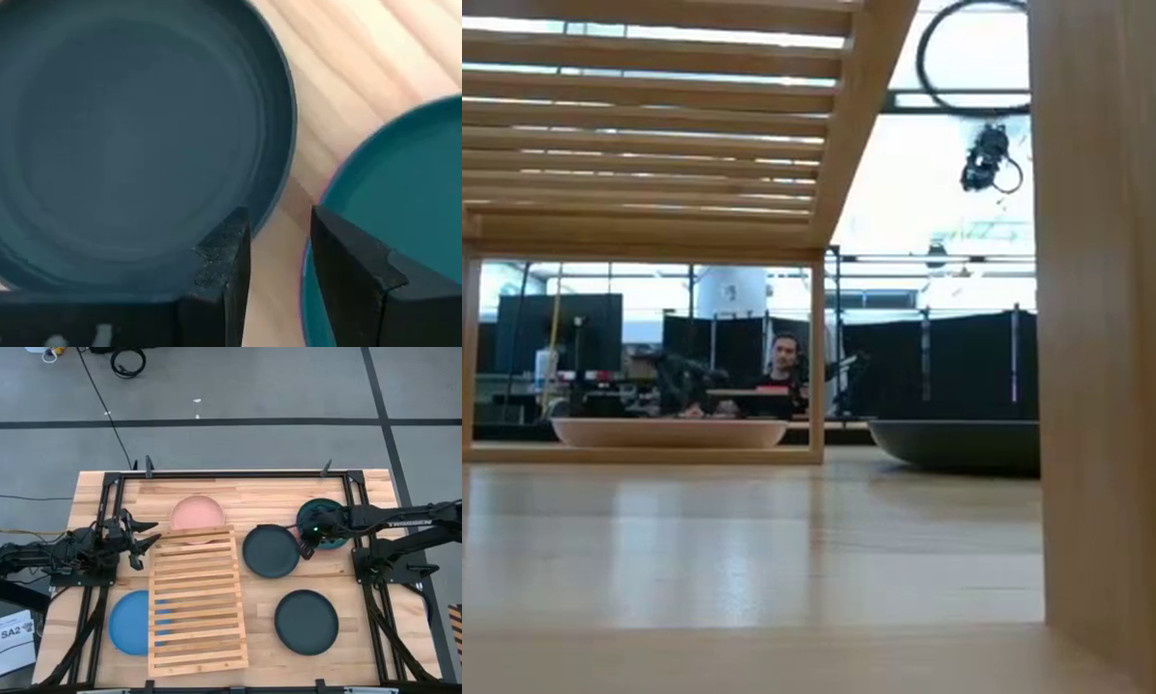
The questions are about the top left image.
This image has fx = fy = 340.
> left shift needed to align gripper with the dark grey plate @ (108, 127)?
yes
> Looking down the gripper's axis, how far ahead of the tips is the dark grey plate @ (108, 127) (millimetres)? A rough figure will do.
95 millimeters
